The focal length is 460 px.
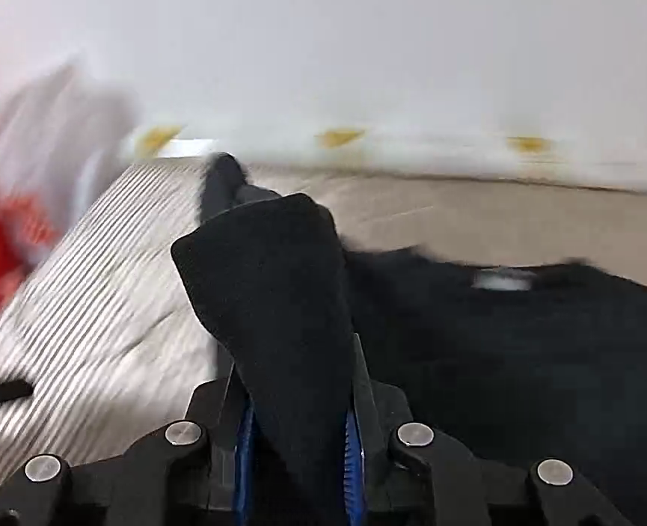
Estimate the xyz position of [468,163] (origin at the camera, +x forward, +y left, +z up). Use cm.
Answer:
(51.2, -17.1, 11.4)

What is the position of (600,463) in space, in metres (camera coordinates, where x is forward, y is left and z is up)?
(0.216, -0.163, -0.120)

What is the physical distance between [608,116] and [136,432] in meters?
0.615

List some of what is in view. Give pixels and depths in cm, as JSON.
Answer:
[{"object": "black garment", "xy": [589, 369], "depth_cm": 26.6}, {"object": "bed", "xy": [111, 317], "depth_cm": 35.6}]

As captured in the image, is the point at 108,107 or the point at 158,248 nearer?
the point at 158,248

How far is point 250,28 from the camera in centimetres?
50.7

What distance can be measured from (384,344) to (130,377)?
0.181 meters

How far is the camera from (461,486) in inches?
2.71

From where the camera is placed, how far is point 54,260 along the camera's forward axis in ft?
1.394

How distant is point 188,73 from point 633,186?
59.8 cm

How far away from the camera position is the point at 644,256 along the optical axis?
391 millimetres

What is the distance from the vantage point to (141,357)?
1.052 ft

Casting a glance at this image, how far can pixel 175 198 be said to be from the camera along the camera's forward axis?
515 mm

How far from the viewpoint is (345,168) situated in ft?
1.753

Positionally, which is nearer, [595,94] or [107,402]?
[107,402]

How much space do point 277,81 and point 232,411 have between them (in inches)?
20.44

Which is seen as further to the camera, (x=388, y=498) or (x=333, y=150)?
(x=333, y=150)

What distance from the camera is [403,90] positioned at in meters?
0.526
